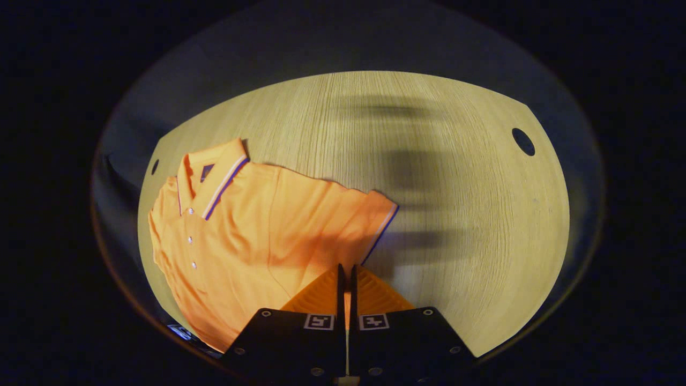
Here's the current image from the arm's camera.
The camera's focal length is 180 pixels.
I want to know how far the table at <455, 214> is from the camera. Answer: approximately 13.3 cm
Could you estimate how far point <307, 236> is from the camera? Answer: approximately 14.9 cm
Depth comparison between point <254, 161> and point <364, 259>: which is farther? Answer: point <254, 161>
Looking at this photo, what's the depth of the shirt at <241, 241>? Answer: approximately 15.4 cm
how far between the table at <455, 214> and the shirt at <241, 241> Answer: approximately 21.5 cm
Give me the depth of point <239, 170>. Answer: approximately 17.5 cm
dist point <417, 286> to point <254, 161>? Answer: approximately 22.7 cm
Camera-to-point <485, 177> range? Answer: approximately 13.5 cm
